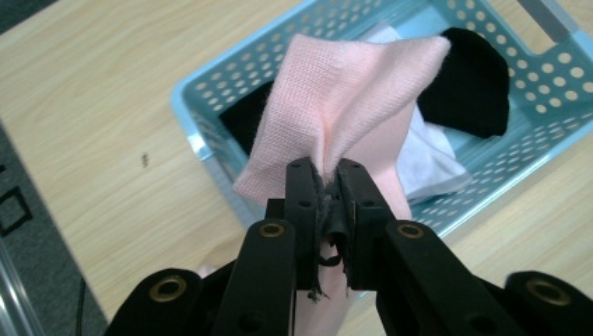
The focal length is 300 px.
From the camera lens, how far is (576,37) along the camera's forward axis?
9.29 inches

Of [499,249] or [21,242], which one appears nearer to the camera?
[499,249]

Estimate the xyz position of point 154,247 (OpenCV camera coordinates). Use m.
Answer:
(-0.144, 0.080, 0.306)

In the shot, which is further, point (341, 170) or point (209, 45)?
point (209, 45)

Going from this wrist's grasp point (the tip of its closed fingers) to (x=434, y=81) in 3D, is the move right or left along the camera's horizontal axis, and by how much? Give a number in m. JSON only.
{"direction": "right", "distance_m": 0.123}

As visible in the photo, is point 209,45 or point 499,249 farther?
point 209,45

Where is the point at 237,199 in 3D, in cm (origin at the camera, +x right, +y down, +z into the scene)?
(-4.4, 2.3, 22.4)

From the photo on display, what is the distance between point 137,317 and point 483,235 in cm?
32.7

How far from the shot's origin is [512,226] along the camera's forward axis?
29.8 centimetres

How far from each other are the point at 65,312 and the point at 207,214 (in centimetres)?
94.3

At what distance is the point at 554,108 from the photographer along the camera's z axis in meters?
0.28

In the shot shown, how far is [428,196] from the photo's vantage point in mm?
284

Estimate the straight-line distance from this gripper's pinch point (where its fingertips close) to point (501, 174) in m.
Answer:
0.20

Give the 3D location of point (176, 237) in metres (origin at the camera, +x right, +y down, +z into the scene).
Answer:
(-0.121, 0.070, 0.306)

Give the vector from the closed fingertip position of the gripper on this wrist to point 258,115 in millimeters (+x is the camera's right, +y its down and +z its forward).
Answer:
(-49, -61, 195)

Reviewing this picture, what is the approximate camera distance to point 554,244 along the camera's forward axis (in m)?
0.29

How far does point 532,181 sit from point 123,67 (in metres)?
0.45

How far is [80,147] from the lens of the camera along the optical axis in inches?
12.69

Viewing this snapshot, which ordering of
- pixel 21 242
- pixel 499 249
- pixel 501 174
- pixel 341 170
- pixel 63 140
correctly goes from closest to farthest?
pixel 341 170, pixel 501 174, pixel 499 249, pixel 63 140, pixel 21 242

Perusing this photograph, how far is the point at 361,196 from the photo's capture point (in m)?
0.09

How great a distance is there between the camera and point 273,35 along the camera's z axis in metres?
0.26

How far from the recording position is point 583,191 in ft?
0.99

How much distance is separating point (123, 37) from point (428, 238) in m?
0.39

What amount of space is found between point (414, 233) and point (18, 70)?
0.45 metres

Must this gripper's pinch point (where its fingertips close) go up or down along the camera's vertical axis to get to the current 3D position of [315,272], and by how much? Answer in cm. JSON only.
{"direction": "down", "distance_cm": 2.0}

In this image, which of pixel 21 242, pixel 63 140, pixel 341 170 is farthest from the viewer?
pixel 21 242

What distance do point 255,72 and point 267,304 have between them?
0.26m
